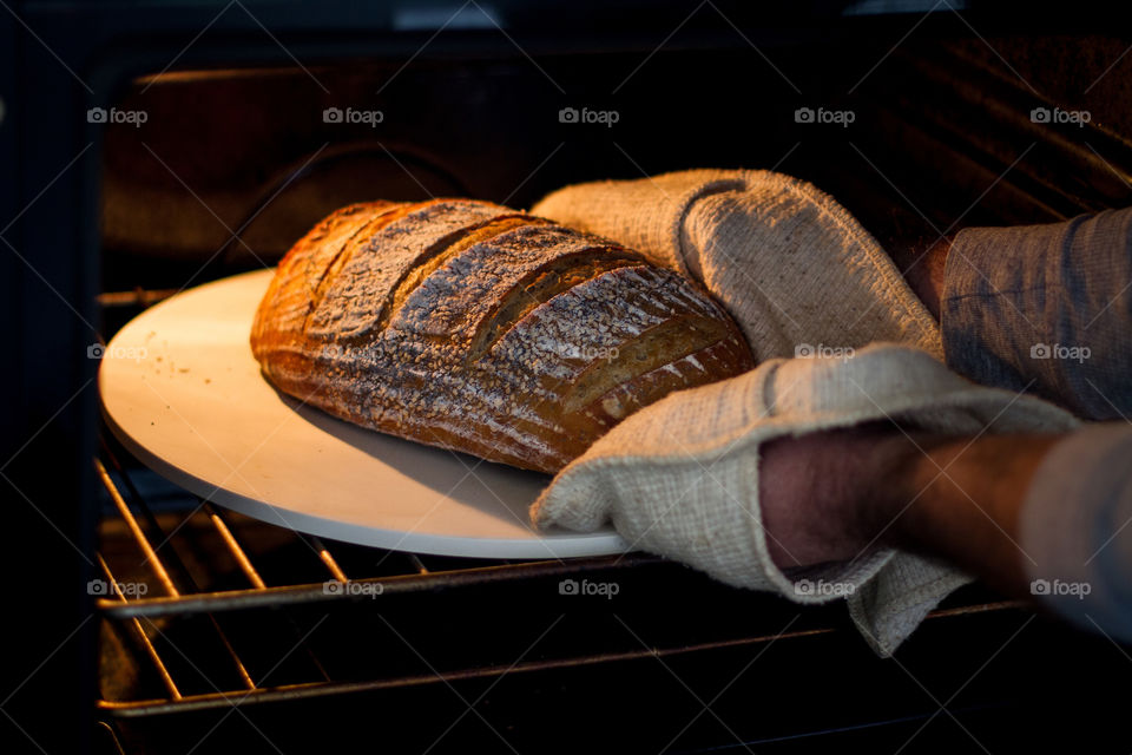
- What's the actual width across the crusty bread loaf seen at (485,330)?
A: 8cm B: 12cm
- B
- Tell me the distance from the viewpoint to the crusty bread loaf seen at (485,330).
A: 33cm B: 71cm
- B
